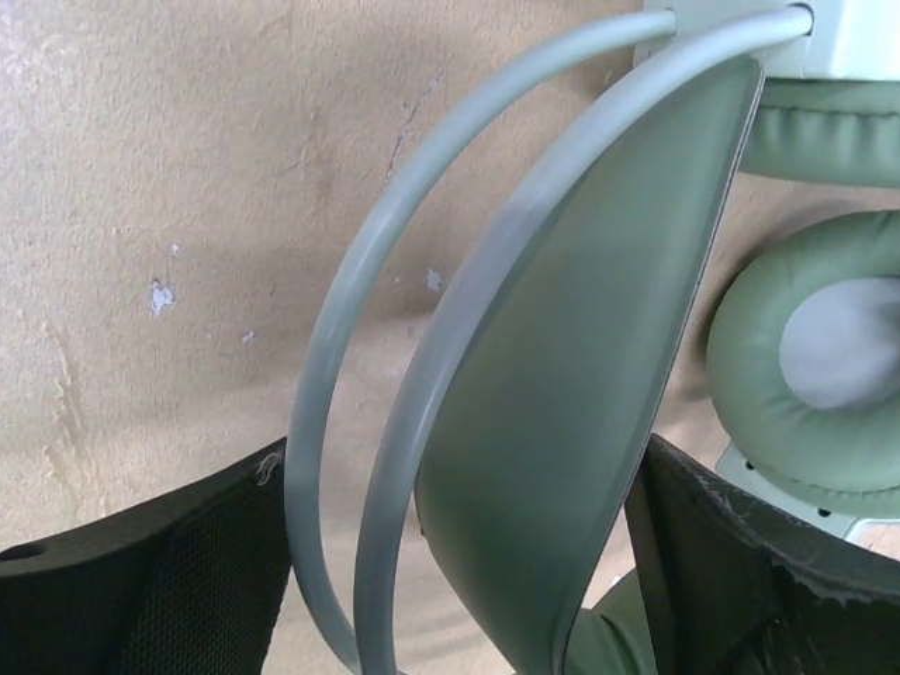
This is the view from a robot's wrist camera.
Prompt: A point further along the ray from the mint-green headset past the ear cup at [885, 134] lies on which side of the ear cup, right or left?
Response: right

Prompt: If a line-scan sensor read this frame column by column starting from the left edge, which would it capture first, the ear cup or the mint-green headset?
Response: the mint-green headset

